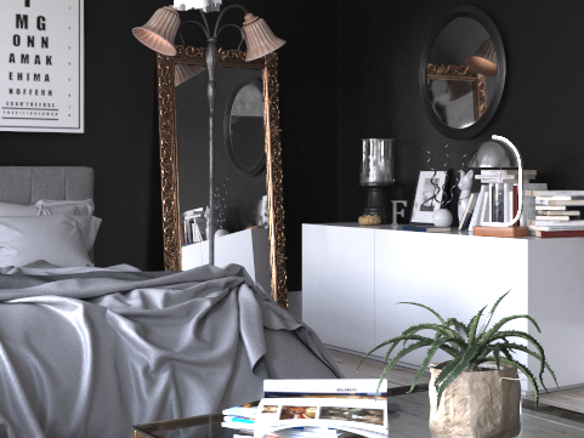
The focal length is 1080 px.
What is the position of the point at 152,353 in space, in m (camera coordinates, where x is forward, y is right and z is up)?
(4.84, -0.61, -0.59)

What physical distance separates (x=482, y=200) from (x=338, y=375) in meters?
1.80

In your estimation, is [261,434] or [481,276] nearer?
[261,434]

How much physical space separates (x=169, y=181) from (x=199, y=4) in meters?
3.95

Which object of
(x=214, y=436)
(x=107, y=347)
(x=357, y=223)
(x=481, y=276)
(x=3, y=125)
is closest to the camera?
(x=214, y=436)

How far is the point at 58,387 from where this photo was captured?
4.63 meters

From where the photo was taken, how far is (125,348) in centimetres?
489

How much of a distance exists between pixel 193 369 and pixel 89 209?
277 centimetres

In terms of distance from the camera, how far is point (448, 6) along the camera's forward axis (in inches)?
292

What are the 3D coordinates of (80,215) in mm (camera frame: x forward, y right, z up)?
(7388, -1404, 29)

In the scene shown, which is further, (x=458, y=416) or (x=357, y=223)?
(x=357, y=223)

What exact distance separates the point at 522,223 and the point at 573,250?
396 millimetres

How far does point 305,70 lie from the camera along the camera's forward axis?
27.9 ft

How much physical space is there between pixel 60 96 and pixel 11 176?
2.16ft

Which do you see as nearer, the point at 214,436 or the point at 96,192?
the point at 214,436

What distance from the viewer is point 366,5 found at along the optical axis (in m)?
8.30

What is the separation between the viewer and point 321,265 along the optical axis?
7.71m

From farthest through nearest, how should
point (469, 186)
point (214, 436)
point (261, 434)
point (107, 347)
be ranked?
point (469, 186) > point (107, 347) > point (214, 436) > point (261, 434)

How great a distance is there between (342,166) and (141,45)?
1884mm

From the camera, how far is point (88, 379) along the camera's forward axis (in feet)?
15.4

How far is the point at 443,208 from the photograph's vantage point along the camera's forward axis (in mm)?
7042

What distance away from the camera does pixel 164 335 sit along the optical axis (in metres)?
5.00

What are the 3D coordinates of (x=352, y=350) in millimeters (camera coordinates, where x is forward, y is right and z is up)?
(7403, 418, -896)
